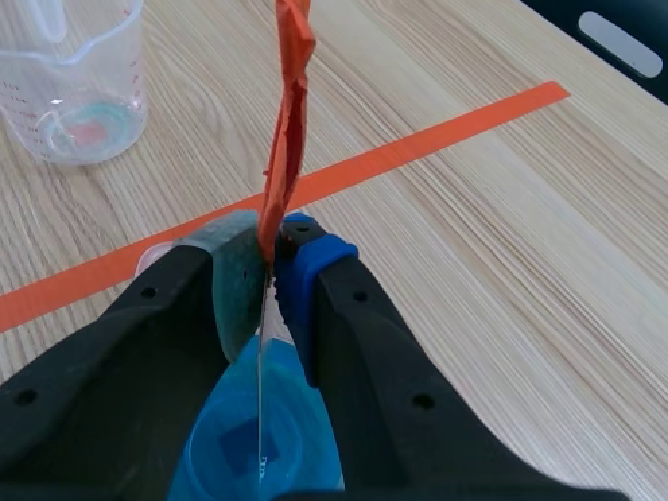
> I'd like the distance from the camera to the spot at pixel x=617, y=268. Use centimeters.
30.9 cm.
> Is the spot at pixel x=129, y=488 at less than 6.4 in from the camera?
Yes.
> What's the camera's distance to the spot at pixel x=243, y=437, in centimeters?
22.3 cm.
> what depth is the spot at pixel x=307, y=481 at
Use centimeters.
21.8 cm.
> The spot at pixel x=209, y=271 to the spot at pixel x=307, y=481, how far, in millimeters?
150 mm.
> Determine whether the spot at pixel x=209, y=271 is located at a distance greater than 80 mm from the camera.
Yes.
